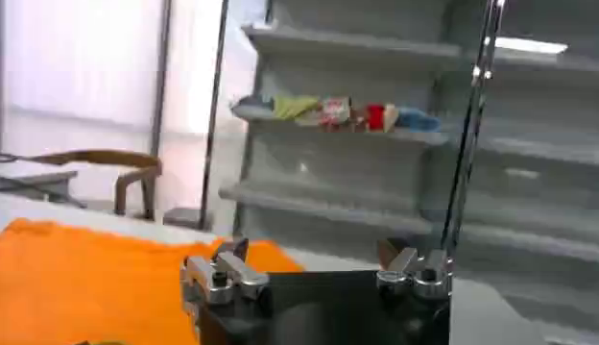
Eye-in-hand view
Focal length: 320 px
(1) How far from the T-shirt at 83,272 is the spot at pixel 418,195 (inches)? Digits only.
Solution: 50.1
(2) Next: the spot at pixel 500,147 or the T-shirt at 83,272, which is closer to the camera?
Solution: T-shirt at 83,272
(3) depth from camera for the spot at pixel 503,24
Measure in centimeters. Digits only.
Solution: 110.5
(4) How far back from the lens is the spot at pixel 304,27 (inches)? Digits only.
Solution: 53.6
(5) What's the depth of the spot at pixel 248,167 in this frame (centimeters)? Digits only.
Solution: 152.9
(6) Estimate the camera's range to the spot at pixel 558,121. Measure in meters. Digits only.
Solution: 1.173
